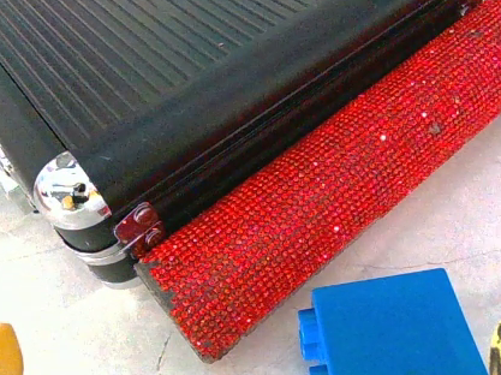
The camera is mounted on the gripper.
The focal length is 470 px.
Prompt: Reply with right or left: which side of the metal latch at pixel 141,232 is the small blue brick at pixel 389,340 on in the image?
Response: right

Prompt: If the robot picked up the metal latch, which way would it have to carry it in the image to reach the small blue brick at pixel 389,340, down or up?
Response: down

